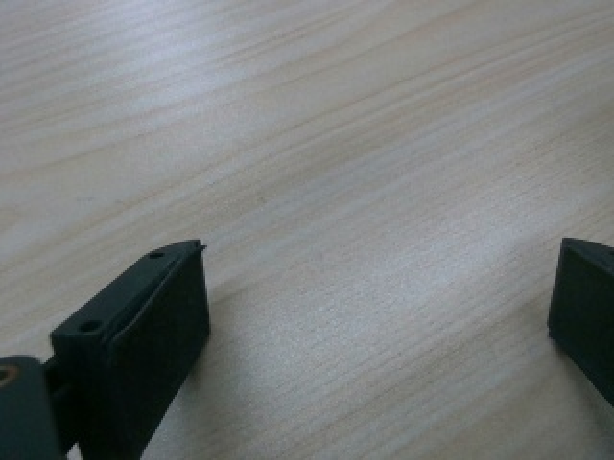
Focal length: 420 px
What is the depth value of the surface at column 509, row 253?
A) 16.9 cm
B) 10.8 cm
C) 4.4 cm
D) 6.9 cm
B
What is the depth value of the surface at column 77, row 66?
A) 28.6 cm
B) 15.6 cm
B
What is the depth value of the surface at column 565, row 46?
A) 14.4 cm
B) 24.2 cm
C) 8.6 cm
A
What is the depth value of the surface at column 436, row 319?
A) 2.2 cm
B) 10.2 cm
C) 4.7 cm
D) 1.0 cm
B
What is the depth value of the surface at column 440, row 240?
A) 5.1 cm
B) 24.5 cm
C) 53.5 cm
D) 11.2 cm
D
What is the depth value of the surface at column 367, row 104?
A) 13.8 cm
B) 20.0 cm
A
